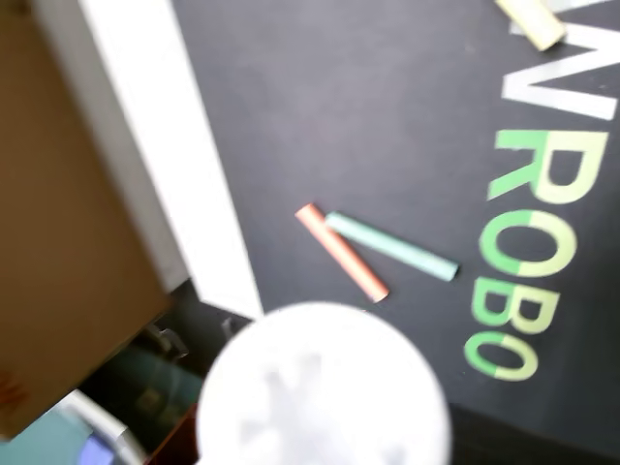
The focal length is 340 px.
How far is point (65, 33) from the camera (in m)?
0.273
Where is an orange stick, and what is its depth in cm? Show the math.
Pixel: (342, 251)
Endpoints: (302, 207), (383, 299)
Span in pixels = √((383 − 302)² + (299 − 207)²) = 123 px
Real span ≈ 7.9 cm
Distance = focal length × real span ÷ span in pixels = 340 × 7.9 ÷ 123 = 21.8 cm
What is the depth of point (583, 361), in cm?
18.1
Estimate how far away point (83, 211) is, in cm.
31.4
